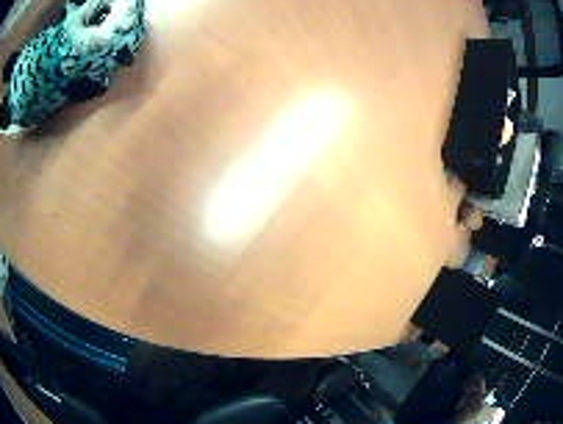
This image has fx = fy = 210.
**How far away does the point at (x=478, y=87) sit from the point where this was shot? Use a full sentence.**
Seen from the camera, the point at (x=478, y=87) lies at a depth of 29.9cm.

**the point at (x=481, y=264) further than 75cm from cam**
Yes

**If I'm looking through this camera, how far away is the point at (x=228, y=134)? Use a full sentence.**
Measured from the camera, the point at (x=228, y=134) is 20.0cm away.

